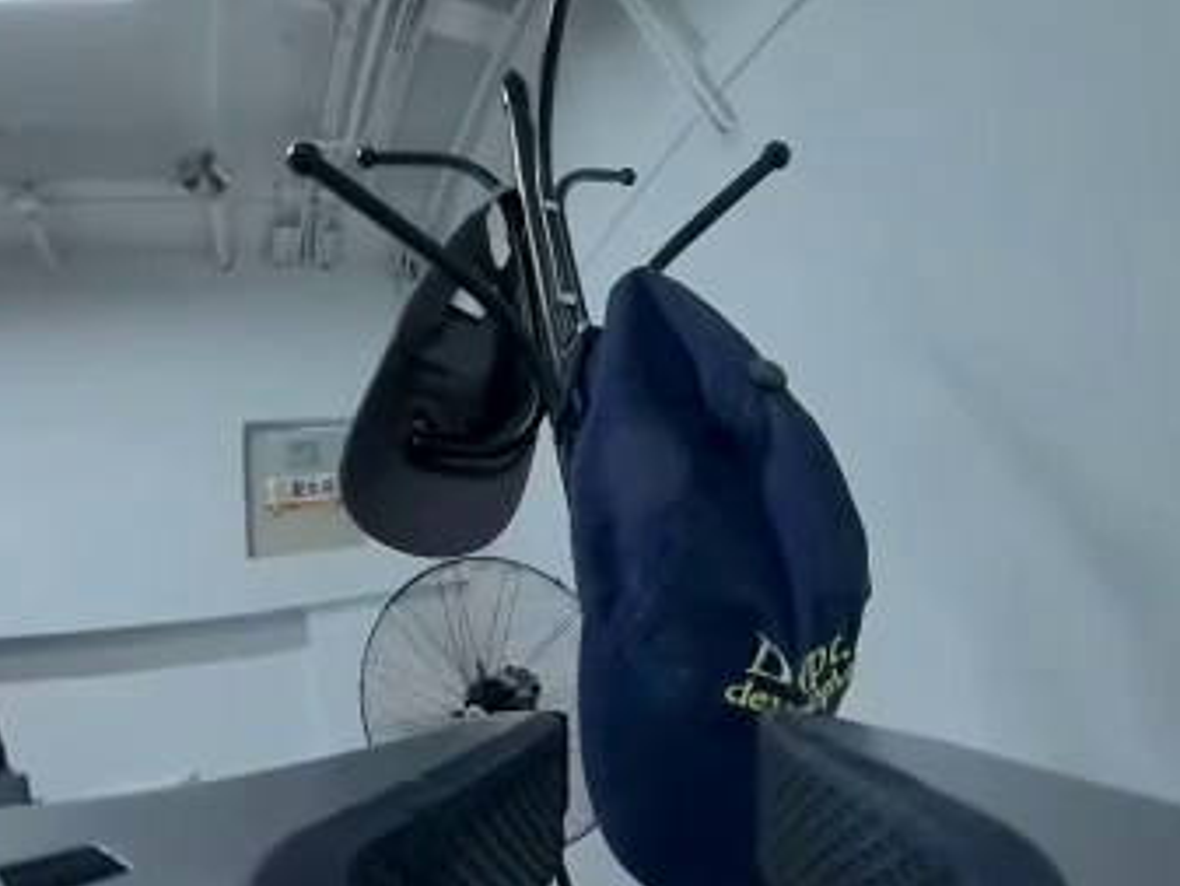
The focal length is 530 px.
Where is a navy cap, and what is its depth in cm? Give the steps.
Location: (712, 509)
Opposite edges: (581, 595), (868, 580)
Size in pixels = √((868 − 581)² + (595 − 580)²) = 287 px
Real size ≈ 9.1 cm
Distance = focal length × real size ÷ size in pixels = 530 × 9.1 ÷ 287 = 16.8 cm
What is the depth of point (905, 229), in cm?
72.6
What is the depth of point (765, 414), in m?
0.167
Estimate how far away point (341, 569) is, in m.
2.013
